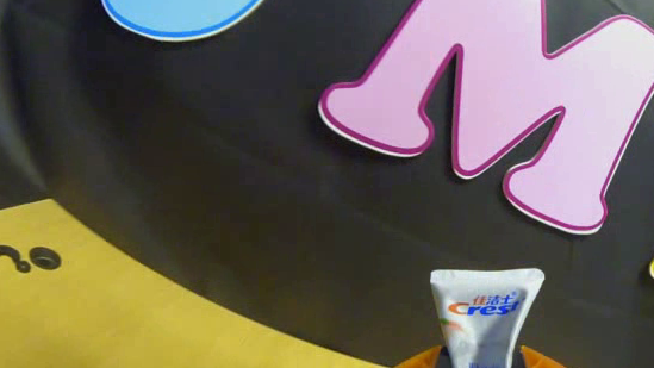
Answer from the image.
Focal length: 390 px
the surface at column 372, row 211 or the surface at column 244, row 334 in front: surface at column 372, row 211
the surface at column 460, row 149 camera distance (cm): 36.9
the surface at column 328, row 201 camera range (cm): 41.4
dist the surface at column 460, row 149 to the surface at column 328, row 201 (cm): 15.4
